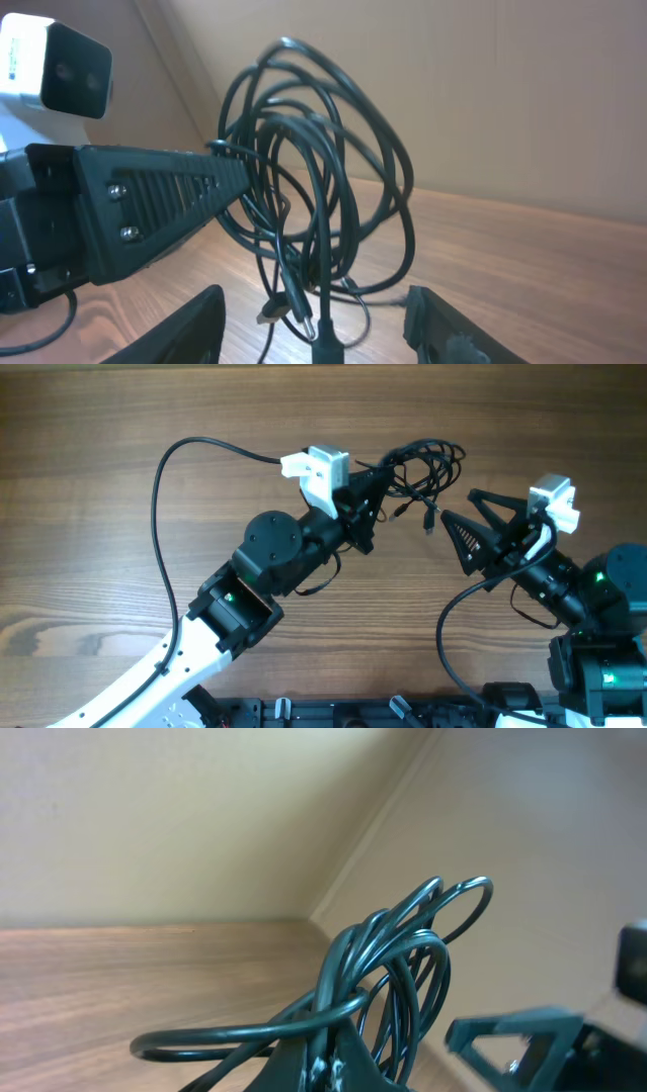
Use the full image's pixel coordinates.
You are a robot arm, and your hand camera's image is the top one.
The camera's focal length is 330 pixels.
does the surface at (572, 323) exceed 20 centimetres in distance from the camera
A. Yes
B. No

A.

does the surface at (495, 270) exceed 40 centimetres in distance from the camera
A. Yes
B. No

A.

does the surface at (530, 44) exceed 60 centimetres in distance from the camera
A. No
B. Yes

A.

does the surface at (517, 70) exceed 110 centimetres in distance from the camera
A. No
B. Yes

A.

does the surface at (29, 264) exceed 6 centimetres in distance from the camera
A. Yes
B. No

A.

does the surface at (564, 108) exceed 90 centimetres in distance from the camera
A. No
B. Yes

A.

